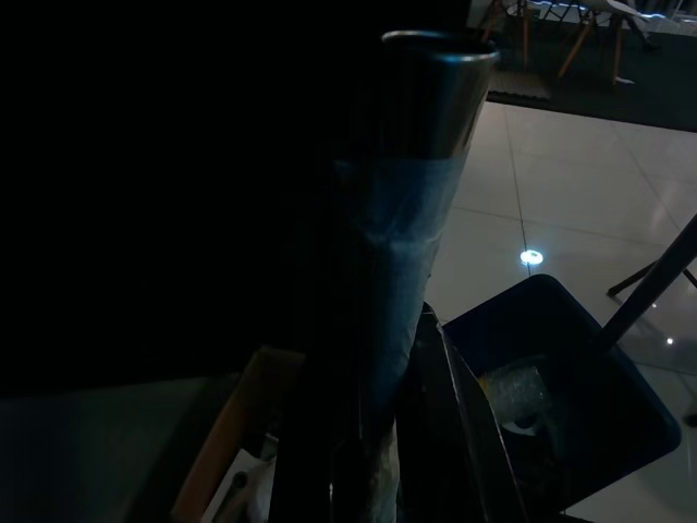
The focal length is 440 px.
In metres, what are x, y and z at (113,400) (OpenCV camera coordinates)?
(-0.462, 0.268, 0.852)

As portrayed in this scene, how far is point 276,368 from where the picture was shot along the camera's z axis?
784 millimetres

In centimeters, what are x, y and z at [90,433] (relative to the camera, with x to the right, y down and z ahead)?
(-48.1, 31.5, 80.8)

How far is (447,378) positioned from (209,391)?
891mm

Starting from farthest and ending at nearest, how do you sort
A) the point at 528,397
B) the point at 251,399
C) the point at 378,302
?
the point at 251,399 > the point at 528,397 > the point at 378,302

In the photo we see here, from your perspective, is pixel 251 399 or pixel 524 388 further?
pixel 251 399

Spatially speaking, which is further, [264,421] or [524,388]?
[264,421]

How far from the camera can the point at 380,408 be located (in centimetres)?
7.6

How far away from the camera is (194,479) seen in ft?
2.038

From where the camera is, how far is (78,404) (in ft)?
2.757

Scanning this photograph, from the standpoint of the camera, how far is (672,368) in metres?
1.010

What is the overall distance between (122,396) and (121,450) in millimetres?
109

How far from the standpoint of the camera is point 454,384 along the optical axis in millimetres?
72

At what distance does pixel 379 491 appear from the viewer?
0.260 feet

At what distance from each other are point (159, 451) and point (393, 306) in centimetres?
87.3

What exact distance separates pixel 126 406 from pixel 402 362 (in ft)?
3.043

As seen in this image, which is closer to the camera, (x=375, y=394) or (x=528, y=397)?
(x=375, y=394)

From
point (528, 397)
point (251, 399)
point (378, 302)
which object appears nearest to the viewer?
point (378, 302)

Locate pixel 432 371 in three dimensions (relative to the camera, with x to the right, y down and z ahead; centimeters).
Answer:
(1.4, 1.8, 7.3)

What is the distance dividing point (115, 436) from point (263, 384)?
29.3 cm

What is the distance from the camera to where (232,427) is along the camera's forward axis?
0.703m

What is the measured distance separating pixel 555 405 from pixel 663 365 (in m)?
0.675

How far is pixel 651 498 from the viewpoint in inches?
30.90
